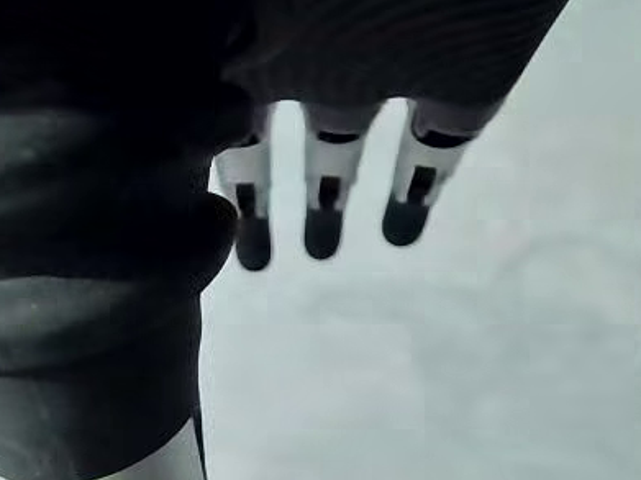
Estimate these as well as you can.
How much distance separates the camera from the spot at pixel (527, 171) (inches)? 13 in
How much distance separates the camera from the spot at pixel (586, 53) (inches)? 14 in
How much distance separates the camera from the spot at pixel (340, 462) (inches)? 10 in
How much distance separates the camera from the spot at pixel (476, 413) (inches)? 11 in
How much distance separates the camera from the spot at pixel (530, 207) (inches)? 13 in
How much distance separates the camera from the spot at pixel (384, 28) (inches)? 3 in
